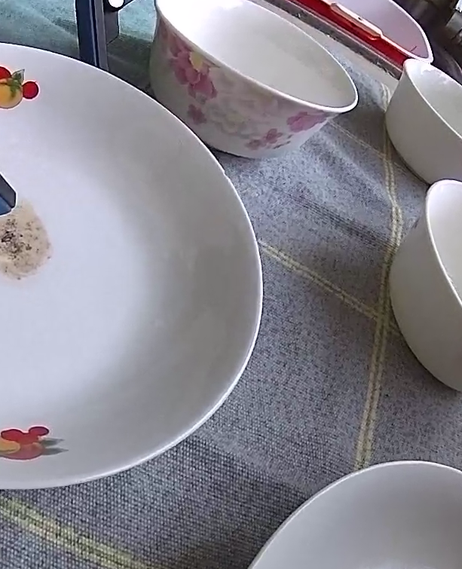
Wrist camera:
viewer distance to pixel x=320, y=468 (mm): 203
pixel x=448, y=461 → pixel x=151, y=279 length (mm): 163
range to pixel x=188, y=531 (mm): 166
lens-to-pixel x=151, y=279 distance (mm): 181
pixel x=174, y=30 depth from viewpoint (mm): 227
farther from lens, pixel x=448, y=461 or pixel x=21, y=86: pixel x=448, y=461
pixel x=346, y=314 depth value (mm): 259
